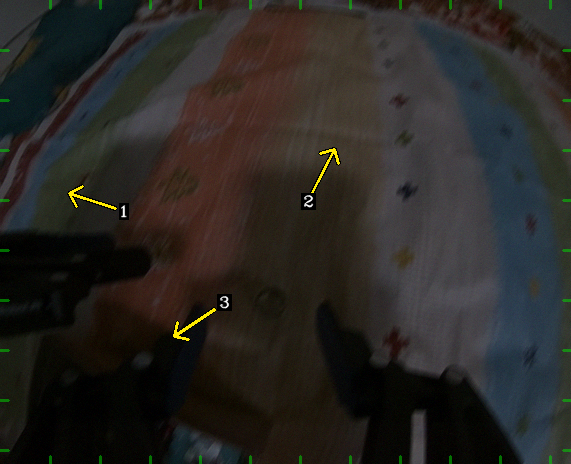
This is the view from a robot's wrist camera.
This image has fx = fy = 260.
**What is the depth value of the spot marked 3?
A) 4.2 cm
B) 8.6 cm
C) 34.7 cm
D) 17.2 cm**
B

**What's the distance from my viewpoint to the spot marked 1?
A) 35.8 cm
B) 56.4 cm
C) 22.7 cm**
C

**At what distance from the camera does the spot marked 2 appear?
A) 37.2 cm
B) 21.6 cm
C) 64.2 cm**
B

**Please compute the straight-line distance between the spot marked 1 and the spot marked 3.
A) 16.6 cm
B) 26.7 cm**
B

